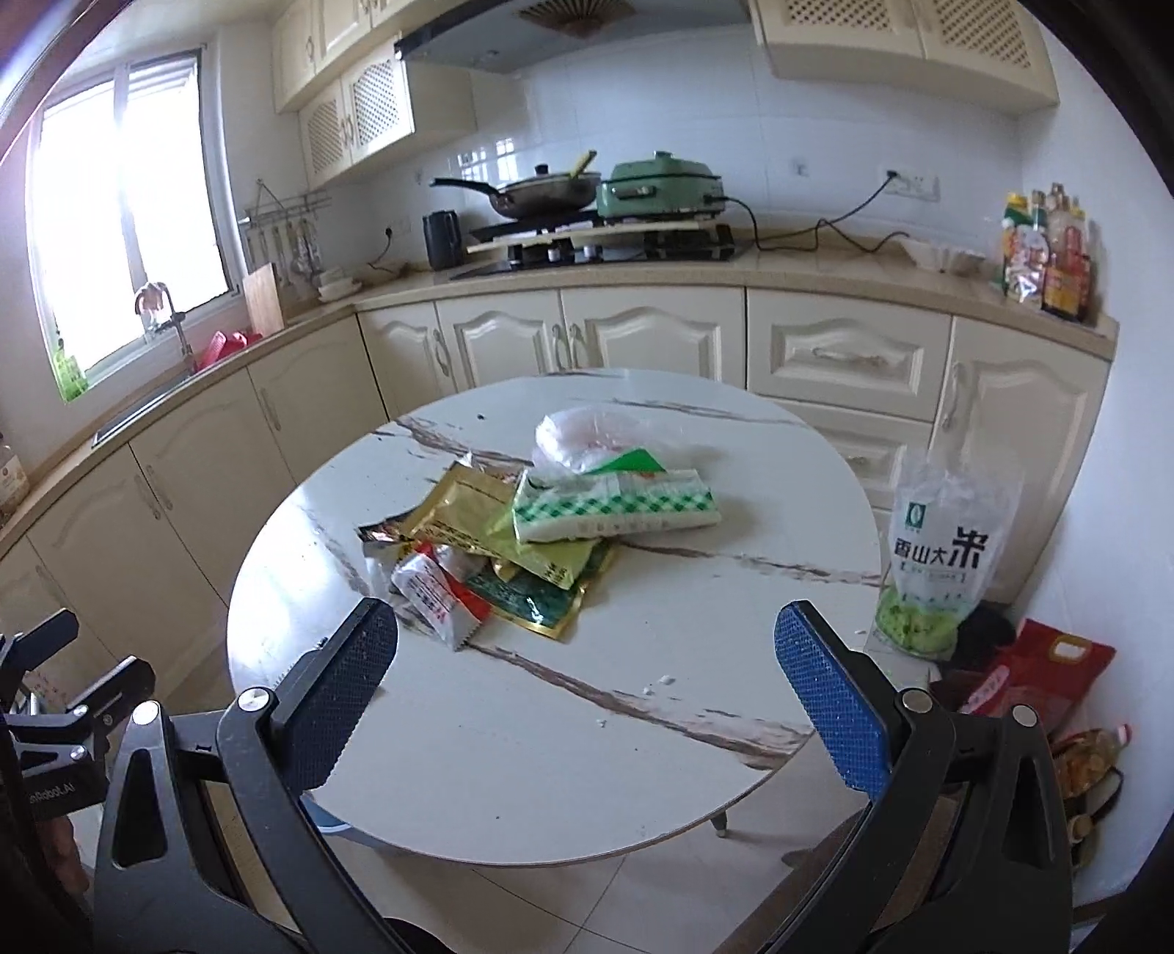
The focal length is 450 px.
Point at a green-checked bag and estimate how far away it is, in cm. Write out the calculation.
Position in the image: (588, 505)
Edge pixels: (513, 507), (716, 505)
Span in pixels = √((716 - 513)² + (507 - 505)²) = 203 px
Real span ≈ 14.3 cm
Depth = focal length · real span / span in pixels = 450 · 14.3 / 203 = 31.7 cm
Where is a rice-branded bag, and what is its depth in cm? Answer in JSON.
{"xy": [952, 514], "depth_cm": 66.8}
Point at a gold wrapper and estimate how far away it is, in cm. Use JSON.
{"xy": [467, 511], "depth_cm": 32.5}
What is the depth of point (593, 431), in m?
0.385
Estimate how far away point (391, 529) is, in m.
0.350
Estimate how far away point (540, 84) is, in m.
1.141
